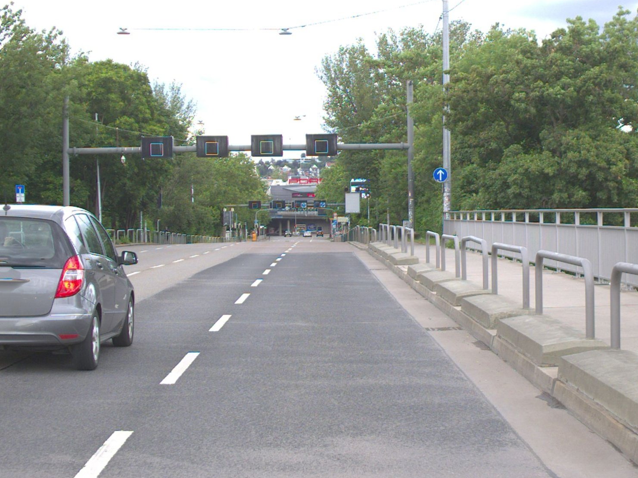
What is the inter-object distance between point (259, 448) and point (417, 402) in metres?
2.56

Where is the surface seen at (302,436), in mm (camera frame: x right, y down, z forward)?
(-114, 1326, 9975)

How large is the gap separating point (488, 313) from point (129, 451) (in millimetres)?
9509

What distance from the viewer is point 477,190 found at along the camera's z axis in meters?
62.6

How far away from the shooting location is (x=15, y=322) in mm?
12820

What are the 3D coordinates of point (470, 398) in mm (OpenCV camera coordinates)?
(1243, 1302, 12135)

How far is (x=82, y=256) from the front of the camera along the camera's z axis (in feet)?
42.9

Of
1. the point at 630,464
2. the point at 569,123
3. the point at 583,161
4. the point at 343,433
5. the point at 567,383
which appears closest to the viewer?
the point at 630,464

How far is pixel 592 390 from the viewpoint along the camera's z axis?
35.7 ft

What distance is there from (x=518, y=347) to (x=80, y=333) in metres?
4.58

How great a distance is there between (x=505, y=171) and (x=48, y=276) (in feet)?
137

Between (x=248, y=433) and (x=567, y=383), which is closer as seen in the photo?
(x=248, y=433)

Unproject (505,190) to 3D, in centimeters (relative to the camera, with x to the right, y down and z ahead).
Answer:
(664, -171, 5258)

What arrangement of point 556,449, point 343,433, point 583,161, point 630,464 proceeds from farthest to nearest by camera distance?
1. point 583,161
2. point 343,433
3. point 556,449
4. point 630,464

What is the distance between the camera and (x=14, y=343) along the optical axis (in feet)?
41.8

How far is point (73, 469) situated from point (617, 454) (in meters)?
3.33

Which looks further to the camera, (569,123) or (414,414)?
(569,123)

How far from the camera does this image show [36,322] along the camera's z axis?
42.1ft

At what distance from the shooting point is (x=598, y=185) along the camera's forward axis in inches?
1993

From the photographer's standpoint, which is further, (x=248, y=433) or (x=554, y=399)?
(x=554, y=399)

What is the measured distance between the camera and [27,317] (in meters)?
12.8

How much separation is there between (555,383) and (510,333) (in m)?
3.54

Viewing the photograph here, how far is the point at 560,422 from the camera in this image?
10656mm
